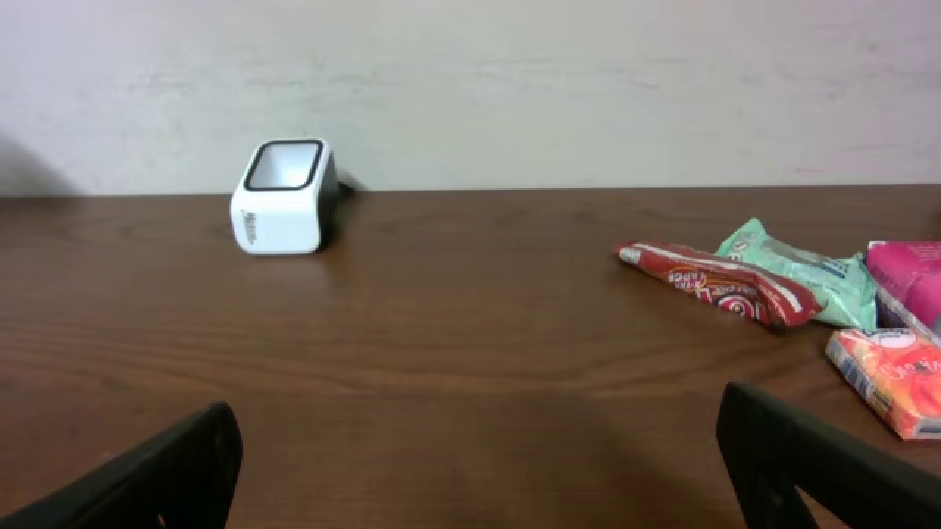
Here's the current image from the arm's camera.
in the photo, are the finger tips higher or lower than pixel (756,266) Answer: Lower.
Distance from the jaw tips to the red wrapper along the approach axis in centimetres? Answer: Approximately 26.2cm.
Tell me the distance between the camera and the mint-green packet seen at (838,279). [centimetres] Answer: Approximately 35.4cm.
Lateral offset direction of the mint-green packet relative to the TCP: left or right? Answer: Right.
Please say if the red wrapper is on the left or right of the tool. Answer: Right.
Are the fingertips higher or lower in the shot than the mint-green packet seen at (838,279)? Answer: Lower.
